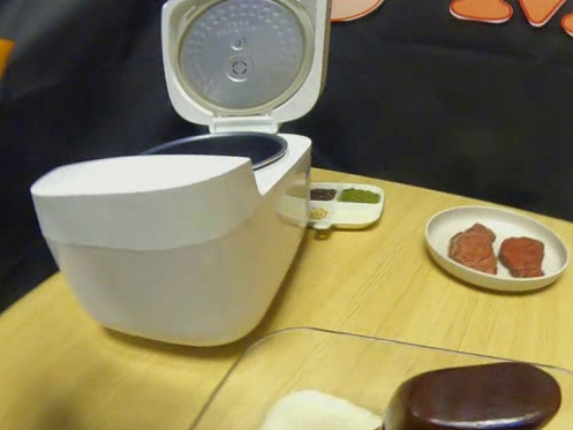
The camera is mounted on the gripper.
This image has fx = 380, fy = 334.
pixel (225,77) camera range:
45.9 centimetres.
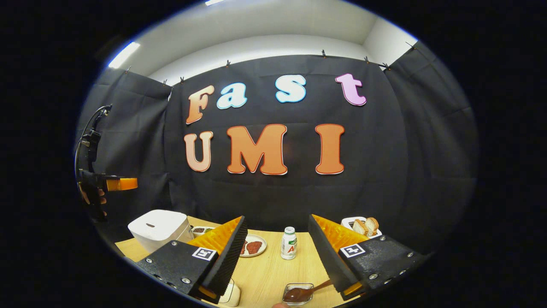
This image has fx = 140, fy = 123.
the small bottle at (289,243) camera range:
39.2 centimetres.
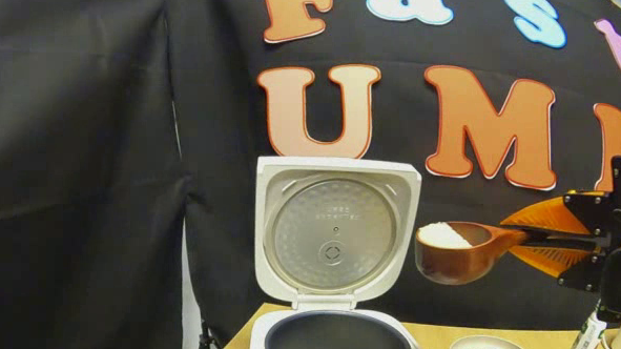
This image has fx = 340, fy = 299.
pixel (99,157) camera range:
67.6 centimetres.
